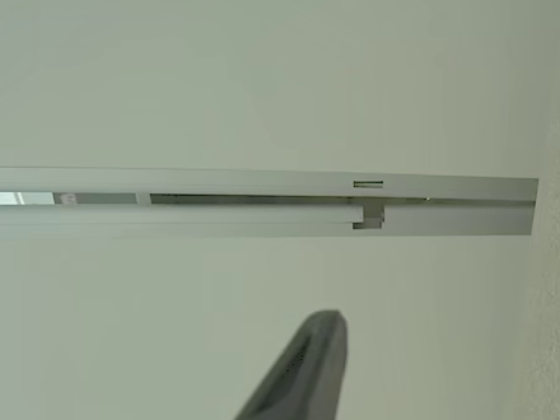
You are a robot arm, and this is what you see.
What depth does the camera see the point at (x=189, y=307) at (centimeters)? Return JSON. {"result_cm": 84.4}
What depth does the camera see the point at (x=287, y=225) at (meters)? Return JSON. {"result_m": 0.786}
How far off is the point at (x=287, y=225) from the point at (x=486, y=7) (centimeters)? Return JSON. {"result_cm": 33.8}
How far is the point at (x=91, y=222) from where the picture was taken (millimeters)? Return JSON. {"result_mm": 812}
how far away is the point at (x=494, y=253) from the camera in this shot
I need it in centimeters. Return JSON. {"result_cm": 75.8}
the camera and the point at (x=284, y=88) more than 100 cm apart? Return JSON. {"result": false}
